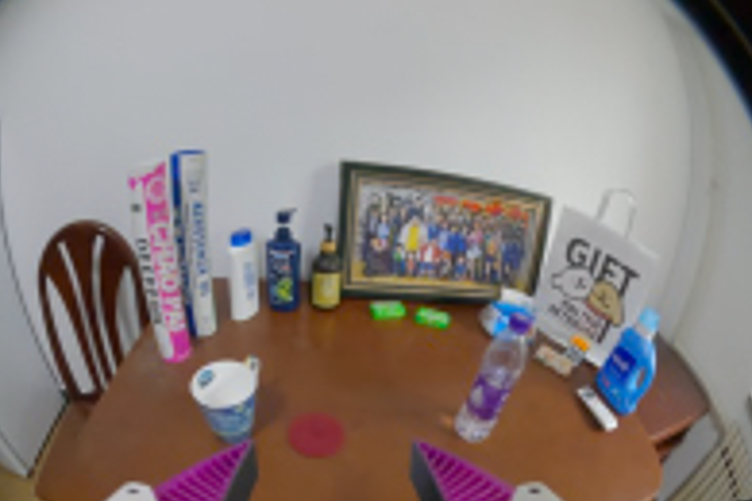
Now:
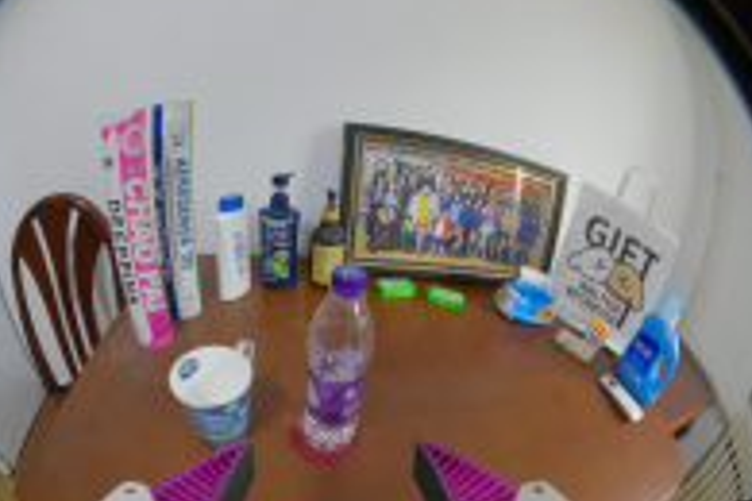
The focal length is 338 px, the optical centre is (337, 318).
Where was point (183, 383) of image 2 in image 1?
[201, 390]
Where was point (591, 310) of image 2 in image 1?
[572, 326]
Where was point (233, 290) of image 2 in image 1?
[243, 313]
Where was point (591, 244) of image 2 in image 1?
[572, 264]
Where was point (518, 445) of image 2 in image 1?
[487, 448]
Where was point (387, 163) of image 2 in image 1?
[380, 197]
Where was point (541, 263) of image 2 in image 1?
[527, 283]
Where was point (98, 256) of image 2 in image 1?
[121, 278]
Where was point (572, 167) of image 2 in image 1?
[557, 190]
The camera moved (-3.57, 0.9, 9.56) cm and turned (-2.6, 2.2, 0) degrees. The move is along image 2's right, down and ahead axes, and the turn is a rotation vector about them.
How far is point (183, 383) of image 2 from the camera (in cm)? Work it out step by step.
Same point in image 1: (201, 390)
Lens distortion: too large to triangulate
Estimated depth ≈ 35.8 cm
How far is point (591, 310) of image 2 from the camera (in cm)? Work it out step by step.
Same point in image 1: (572, 326)
Lens distortion: too large to triangulate
Estimated depth ≈ 65.4 cm
